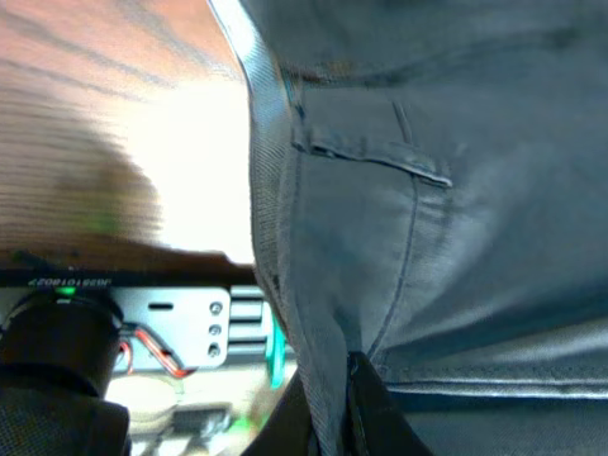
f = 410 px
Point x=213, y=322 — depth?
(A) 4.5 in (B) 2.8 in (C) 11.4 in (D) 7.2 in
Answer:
C
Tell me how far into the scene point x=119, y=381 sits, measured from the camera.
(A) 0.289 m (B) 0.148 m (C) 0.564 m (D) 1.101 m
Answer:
A
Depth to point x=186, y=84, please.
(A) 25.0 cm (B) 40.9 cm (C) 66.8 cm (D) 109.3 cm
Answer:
A
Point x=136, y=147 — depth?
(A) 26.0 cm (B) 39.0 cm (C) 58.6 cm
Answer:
A
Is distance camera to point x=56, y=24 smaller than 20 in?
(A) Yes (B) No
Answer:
A
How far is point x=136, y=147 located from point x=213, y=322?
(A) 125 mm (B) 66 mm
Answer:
A
